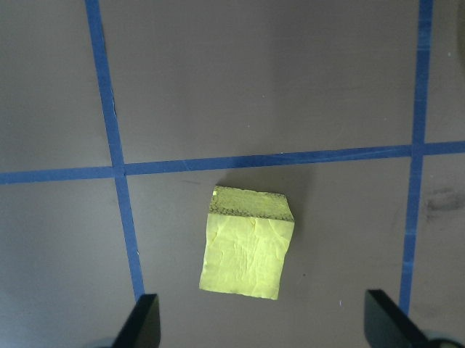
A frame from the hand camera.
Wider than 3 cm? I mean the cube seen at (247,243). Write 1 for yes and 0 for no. 1
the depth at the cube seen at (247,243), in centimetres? 23.1
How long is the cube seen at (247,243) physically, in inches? 3.2
